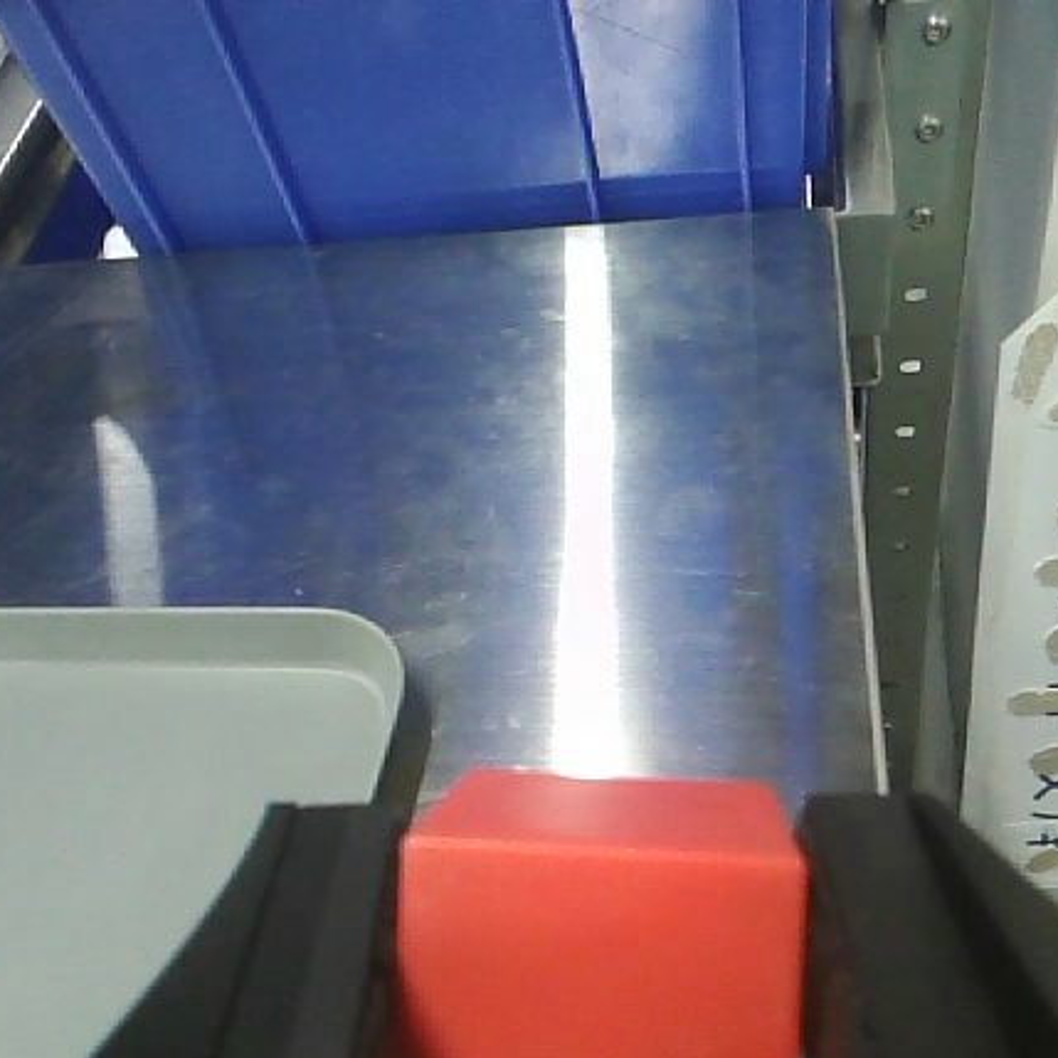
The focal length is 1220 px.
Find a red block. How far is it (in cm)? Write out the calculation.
Pixel: (602, 930)
Edges: (400, 976), (800, 986)
Apparent size = sqrt((800 - 400)^2 + (986 - 976)^2) = 400 px
True size ≈ 3.2 cm
Depth = focal length * true size / apparent size = 1220 * 3.2 / 400 = 9.8 cm
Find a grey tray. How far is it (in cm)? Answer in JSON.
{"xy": [43, 787], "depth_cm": 34.3}
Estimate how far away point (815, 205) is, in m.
0.523
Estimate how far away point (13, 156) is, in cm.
65.1
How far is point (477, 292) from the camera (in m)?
0.492
